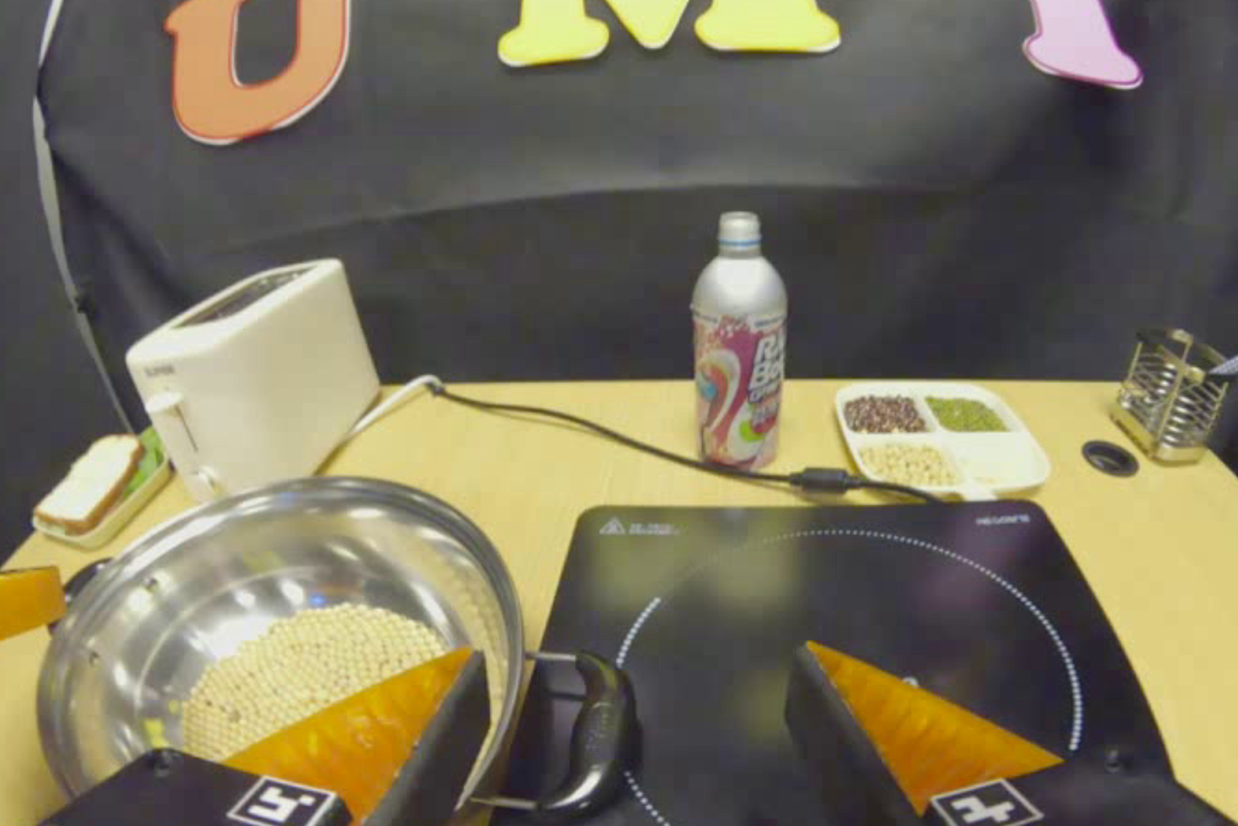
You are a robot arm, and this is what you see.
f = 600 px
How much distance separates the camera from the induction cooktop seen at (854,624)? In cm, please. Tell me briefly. From the lens, the induction cooktop seen at (854,624) is about 24.5cm away.
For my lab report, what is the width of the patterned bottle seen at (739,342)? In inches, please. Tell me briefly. The patterned bottle seen at (739,342) measures 2.5in across.
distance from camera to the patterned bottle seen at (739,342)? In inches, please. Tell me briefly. The z-distance from the camera to the patterned bottle seen at (739,342) is 15.0in.
